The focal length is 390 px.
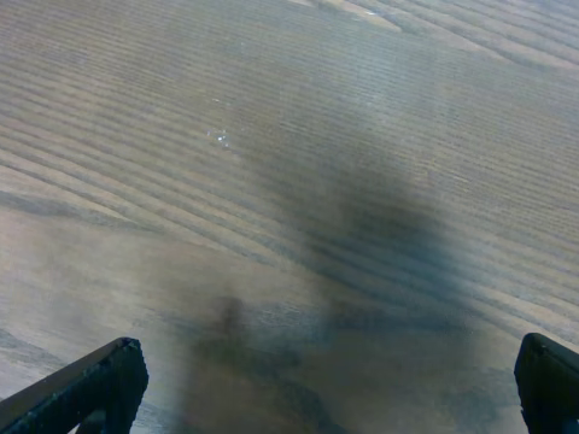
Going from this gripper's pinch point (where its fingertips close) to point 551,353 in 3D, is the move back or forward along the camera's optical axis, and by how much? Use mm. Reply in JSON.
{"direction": "back", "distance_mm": 18}

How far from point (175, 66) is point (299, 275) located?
147 millimetres

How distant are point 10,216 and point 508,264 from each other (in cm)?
24.0

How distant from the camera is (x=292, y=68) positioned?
23.8 cm

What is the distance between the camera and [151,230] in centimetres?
19.1

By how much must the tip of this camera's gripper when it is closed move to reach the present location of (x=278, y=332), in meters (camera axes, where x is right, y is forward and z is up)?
(-0.012, 0.076, -0.016)

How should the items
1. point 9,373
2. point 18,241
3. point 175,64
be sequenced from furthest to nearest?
point 175,64, point 18,241, point 9,373

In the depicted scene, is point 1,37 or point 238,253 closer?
point 238,253

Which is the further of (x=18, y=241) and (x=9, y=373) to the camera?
(x=18, y=241)

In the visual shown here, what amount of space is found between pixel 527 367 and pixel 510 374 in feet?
0.306

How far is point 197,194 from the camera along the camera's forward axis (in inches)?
7.87

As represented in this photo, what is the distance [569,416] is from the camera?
7.4 centimetres

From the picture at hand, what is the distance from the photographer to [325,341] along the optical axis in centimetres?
16.9

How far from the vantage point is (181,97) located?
0.227 meters

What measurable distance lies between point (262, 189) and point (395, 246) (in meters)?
0.072

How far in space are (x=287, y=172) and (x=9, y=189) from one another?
0.136 m

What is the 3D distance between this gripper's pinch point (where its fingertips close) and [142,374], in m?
0.043

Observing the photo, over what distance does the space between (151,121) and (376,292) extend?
0.492 feet

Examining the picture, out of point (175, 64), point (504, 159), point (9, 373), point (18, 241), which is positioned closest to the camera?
point (9, 373)

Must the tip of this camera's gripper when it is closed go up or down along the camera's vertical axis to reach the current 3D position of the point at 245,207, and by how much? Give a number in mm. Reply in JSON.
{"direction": "up", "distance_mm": 38}

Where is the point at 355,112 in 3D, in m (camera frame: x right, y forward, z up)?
(0.038, 0.224, 0.060)

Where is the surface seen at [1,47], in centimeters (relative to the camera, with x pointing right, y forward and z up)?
(-16.7, 24.1, 9.9)

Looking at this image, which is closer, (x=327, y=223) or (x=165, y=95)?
(x=327, y=223)

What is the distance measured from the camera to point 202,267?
7.22 inches

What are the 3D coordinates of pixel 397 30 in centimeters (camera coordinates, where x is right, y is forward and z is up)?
(7.2, 25.4, 12.4)

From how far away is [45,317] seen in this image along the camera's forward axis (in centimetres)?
17.4

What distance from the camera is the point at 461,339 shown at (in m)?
0.169
